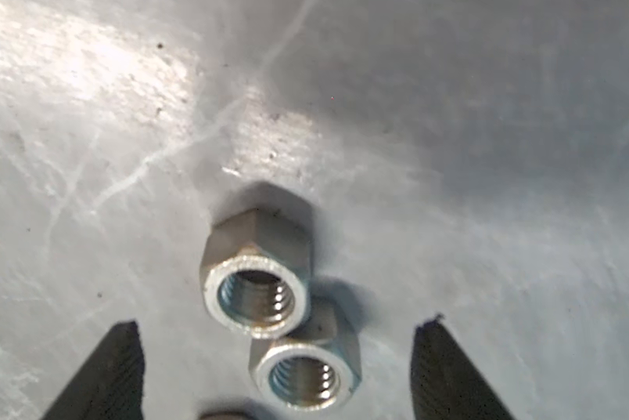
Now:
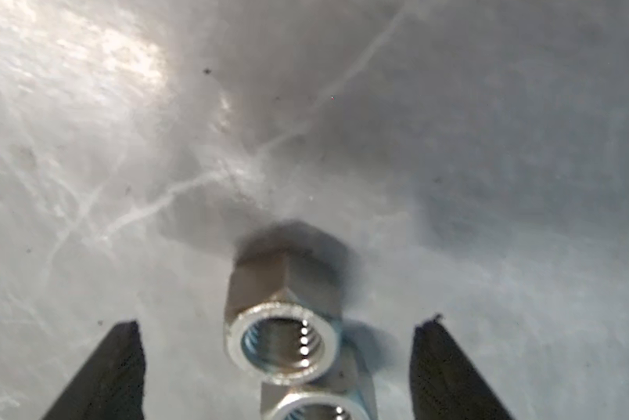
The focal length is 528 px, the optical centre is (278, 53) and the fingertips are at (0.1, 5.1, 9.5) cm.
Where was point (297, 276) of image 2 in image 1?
[266, 233]
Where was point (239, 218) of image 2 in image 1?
[209, 183]
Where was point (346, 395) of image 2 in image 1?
[327, 348]
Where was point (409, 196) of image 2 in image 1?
[363, 149]
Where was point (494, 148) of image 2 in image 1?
[435, 95]
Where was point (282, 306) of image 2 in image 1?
[250, 259]
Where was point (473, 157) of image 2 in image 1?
[416, 105]
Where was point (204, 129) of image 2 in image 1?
[166, 101]
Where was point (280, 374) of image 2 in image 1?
[257, 327]
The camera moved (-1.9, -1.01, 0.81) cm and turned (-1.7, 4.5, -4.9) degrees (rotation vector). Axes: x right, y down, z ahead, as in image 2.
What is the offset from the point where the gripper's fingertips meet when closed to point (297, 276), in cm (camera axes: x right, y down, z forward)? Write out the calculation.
Match in image 1: (266, 233)
Lens distortion: small
Without the rotation = (266, 233) rotated by (1.7, -4.5, 4.9) degrees = (210, 213)
Shift in x = 210 − 297 = -87 px
Pixels from centre = 210 − 278 = -68 px
Depth = (focal length × move right − pixels from centre × move ahead) / shift = (528 × (-1.9) − (-68) × 0.81) / (-87) = (-1003.2 − (-55.08)) / (-87) = -948.12 / (-87) = 10.9 cm
Right of the camera ≈ 0.4 cm
Down from the camera ≈ 4.3 cm
Offset = (right, down, depth) − fingertips = (0.4, 4.3, 10.9) − (0.1, 5.1, 9.5) = (0.3, -0.8, 1.4) cm
Between the fingers? no
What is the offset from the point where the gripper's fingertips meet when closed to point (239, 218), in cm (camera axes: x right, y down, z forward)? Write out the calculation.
Match in image 1: (209, 183)
Lens distortion: small
Without the rotation = (209, 183) rotated by (1.7, -4.5, 4.9) degrees = (157, 160)
Shift in x = 157 − 239 = -82 px
Pixels from centre = 157 − 278 = -121 px
Depth = (focal length × move right − pixels from centre × move ahead) / shift = (528 × (-1.9) − (-121) × 0.81) / (-82) = (-1003.2 − (-98.01)) / (-82) = -905.19 / (-82) = 11.0 cm
Right of the camera ≈ -0.8 cm
Down from the camera ≈ 3.2 cm
Offset = (right, down, depth) − fingertips = (-0.8, 3.2, 11.0) − (0.1, 5.1, 9.5) = (-0.9, -1.9, 1.5) cm
Between the fingers? no
